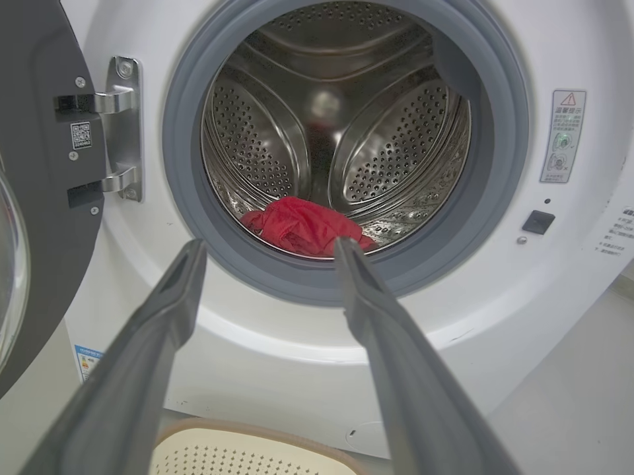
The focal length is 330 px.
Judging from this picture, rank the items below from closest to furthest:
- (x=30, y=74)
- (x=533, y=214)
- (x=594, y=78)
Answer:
(x=30, y=74)
(x=594, y=78)
(x=533, y=214)

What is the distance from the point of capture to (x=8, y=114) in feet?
0.60

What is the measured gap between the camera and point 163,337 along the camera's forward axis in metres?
0.07

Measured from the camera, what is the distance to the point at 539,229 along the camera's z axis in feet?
1.14

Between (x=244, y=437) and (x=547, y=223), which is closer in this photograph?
(x=547, y=223)

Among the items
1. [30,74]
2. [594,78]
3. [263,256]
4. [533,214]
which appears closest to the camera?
[30,74]

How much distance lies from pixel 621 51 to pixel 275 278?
14.38 inches

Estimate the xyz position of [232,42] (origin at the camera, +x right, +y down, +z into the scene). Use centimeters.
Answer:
(-7.1, -16.3, 25.9)

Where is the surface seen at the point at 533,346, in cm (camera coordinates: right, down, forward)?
(25.0, 12.7, 40.7)

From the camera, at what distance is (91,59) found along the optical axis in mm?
253

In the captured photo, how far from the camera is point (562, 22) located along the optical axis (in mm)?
251

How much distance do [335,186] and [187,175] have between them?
1.470 ft

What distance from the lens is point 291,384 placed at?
18.27 inches

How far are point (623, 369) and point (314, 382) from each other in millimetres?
982

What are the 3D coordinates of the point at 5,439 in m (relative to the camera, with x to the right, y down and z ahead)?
(-0.479, 0.315, 0.435)

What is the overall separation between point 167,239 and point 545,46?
395 millimetres

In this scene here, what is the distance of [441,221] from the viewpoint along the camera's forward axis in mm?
389

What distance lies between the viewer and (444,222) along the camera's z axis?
0.38 m

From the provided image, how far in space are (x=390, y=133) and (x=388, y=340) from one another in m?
0.67

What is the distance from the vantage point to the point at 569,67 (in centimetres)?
26.9

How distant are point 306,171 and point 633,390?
1007 mm

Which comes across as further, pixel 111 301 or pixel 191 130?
pixel 111 301
